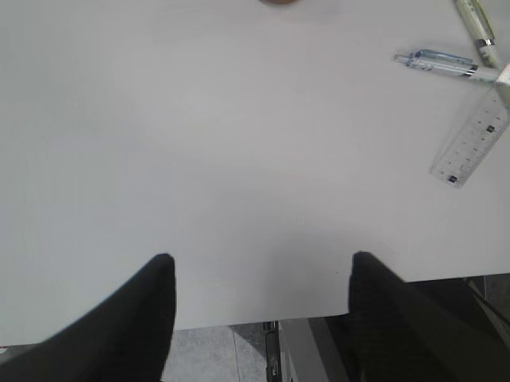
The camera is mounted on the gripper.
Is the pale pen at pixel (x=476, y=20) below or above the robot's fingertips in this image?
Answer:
above
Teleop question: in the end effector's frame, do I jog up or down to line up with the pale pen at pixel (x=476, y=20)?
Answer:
up
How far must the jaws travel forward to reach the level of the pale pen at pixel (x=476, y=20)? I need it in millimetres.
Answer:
250 mm
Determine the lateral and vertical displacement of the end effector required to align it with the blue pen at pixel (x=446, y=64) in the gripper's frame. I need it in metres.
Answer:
0.153 m right, 0.043 m up
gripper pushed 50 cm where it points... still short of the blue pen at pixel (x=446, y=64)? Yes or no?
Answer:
no
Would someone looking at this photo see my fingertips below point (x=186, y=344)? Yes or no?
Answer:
no
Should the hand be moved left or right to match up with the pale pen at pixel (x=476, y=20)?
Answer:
right
